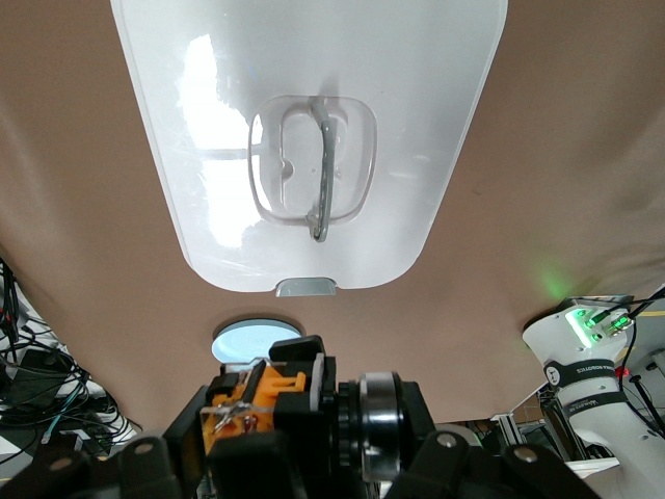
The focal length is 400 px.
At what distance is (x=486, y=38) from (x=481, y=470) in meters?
0.25

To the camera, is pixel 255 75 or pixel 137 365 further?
pixel 137 365

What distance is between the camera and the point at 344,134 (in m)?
0.30

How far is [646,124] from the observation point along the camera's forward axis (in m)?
0.50

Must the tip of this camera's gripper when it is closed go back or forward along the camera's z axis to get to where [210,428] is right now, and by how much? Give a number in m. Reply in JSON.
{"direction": "back", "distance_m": 0.035}

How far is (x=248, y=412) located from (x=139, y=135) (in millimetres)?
411

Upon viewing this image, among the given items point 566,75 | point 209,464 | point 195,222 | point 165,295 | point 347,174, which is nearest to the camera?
point 209,464

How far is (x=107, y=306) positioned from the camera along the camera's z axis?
67.2 centimetres

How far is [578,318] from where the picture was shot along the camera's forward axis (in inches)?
31.58

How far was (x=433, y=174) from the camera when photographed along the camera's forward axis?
33.7 cm

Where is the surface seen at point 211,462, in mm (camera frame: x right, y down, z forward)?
(-34, 58, 110)

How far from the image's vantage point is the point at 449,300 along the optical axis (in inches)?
30.42

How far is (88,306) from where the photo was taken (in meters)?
0.67

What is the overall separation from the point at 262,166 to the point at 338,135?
6.4 centimetres

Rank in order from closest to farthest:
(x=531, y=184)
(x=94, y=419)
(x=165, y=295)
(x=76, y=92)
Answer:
(x=76, y=92)
(x=531, y=184)
(x=165, y=295)
(x=94, y=419)

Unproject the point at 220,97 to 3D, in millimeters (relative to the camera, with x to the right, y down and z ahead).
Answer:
(-75, -102, 264)

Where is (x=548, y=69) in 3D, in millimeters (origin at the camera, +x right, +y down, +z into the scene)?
(235, -200, 438)

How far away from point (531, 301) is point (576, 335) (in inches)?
4.10

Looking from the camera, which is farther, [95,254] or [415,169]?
[95,254]

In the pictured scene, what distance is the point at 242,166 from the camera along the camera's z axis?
0.31 metres

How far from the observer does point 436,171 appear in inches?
13.16

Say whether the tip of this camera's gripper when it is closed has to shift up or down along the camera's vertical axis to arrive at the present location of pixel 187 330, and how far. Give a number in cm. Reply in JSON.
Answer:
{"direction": "down", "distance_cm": 8.9}

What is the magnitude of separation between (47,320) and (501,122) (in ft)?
2.55

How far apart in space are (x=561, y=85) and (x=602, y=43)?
0.169ft

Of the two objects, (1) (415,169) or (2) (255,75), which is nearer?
(2) (255,75)

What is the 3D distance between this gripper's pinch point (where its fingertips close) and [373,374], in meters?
0.04

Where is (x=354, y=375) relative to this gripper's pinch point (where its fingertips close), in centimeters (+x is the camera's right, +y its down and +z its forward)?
(6.0, 24.8, 82.8)
